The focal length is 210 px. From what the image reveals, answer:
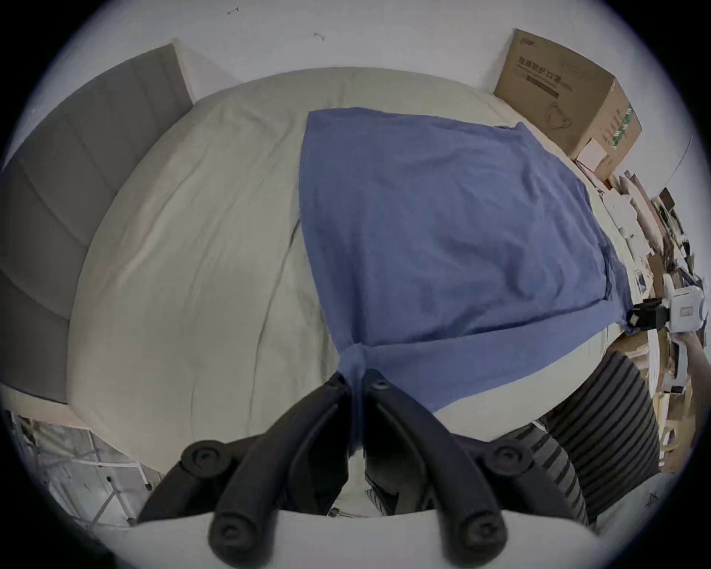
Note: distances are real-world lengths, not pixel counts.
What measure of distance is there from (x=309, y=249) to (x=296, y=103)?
402mm

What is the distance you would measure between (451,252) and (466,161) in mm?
183

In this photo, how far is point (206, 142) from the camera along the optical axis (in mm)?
276

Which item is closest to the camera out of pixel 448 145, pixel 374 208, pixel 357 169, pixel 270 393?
pixel 270 393

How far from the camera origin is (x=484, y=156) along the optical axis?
0.262m

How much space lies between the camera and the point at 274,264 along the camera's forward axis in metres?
0.174

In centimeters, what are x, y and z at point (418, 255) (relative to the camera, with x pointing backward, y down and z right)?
(-18.2, -2.7, 5.6)

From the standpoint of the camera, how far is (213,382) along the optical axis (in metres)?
0.136

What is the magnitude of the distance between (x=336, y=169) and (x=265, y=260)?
0.454 feet

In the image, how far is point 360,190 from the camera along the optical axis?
0.210 meters

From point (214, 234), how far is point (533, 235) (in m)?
0.374

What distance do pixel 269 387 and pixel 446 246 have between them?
0.197 m

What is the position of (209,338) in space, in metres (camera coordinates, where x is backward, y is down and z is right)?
(-0.148, 0.045, -0.124)

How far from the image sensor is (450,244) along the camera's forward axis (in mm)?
189

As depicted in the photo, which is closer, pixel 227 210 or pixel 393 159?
pixel 227 210

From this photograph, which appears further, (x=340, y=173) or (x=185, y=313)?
(x=340, y=173)

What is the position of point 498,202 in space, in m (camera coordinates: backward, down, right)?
(-0.215, -0.105, 0.181)

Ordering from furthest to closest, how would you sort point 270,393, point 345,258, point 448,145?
point 448,145 → point 345,258 → point 270,393

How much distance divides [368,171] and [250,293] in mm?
185

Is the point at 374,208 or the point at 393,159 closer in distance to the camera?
the point at 374,208

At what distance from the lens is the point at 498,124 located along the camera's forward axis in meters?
0.372

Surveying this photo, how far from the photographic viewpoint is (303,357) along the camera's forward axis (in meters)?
0.150

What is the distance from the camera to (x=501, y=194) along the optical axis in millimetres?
224
